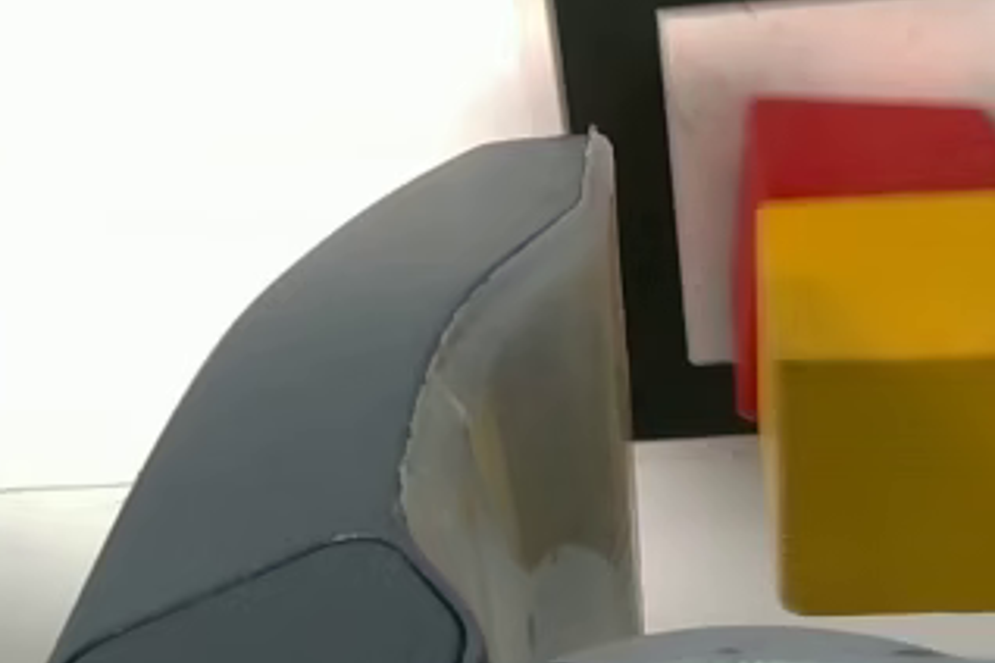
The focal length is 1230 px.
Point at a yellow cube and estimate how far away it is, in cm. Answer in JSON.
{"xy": [933, 404], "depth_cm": 14.3}
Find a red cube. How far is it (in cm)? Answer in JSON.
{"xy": [877, 154], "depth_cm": 18.9}
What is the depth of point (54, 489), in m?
0.26
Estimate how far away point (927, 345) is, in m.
0.14
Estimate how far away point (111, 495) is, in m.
0.26
